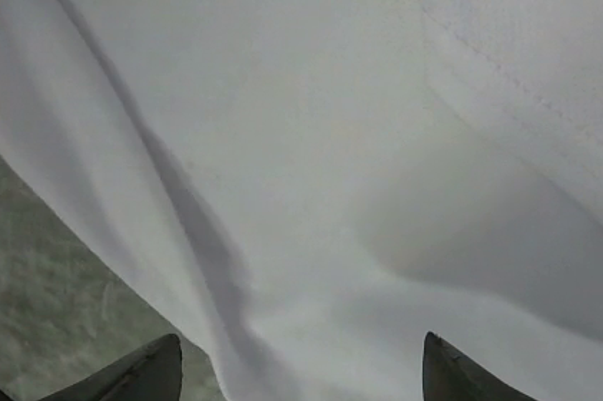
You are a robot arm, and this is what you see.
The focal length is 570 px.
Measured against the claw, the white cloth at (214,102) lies left.
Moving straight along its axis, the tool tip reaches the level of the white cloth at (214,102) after 0.089 metres.
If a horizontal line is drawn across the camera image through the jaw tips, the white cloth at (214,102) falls above it.
